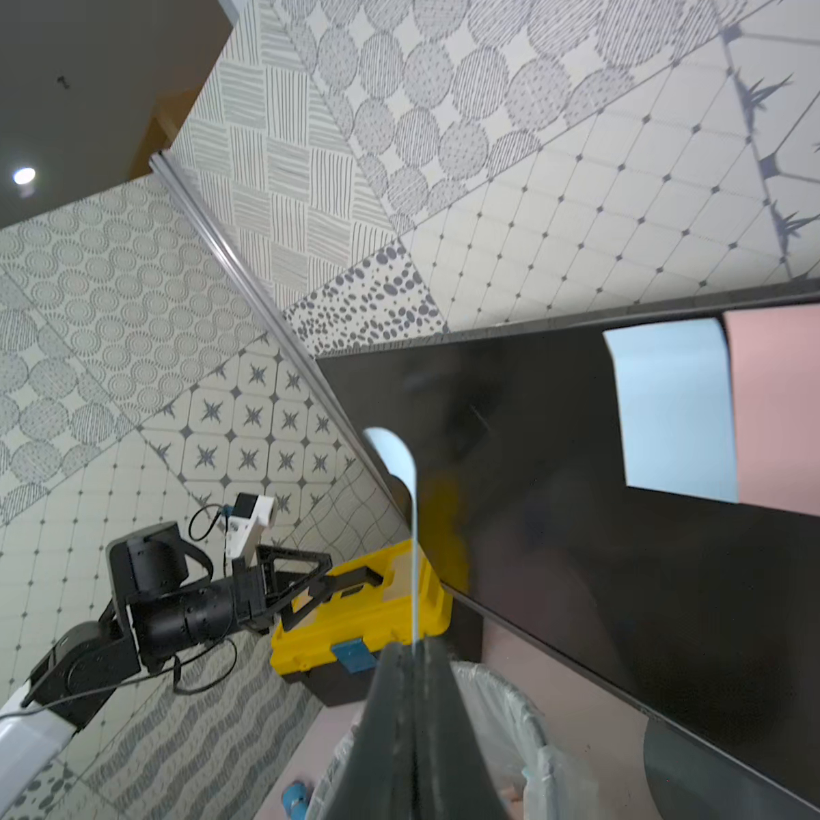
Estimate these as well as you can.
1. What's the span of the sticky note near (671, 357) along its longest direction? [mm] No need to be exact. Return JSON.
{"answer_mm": 83}
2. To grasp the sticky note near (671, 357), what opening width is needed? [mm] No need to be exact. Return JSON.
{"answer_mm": 52}
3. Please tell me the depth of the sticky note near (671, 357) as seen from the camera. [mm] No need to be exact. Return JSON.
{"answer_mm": 205}
